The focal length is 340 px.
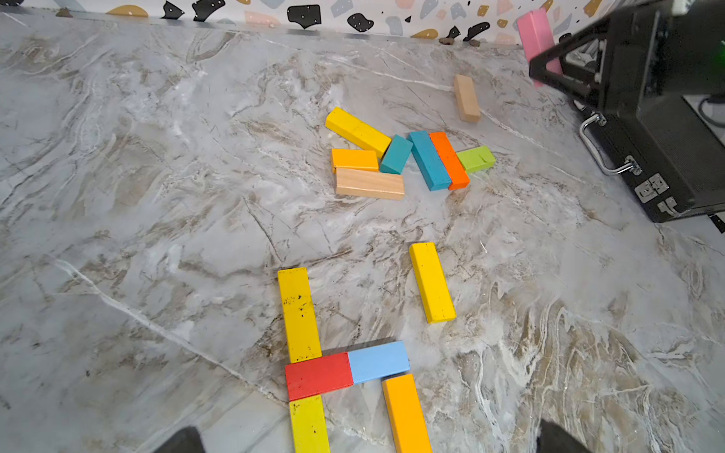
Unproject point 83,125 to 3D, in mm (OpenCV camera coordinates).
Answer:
(-316, -106, 396)

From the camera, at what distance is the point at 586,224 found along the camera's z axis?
508 mm

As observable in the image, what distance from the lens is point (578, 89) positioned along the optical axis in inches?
11.33

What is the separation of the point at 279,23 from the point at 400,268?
0.451 metres

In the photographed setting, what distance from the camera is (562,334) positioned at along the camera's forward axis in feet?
1.322

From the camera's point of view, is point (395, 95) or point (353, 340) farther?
point (395, 95)

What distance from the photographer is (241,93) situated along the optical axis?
1.558ft

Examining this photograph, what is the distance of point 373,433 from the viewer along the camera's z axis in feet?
0.996

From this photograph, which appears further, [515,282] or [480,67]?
[480,67]

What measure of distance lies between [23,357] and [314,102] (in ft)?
1.336

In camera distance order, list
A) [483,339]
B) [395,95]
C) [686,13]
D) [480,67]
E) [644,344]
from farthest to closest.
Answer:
[480,67] → [395,95] → [644,344] → [483,339] → [686,13]

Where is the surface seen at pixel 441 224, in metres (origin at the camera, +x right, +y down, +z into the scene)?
(0.105, -0.001, 0.444)

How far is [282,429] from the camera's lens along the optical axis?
290 millimetres

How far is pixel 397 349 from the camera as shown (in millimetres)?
334

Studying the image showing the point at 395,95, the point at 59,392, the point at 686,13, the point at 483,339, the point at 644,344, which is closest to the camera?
the point at 686,13

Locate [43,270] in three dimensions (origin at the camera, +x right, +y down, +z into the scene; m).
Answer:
(-0.293, 0.039, 0.312)

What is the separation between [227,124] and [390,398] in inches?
14.39

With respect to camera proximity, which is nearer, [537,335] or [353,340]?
[353,340]

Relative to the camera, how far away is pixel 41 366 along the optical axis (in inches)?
10.84

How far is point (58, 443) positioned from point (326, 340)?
0.221 m

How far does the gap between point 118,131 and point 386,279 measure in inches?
13.74

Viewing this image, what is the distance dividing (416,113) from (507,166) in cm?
16.3

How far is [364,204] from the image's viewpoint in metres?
0.431
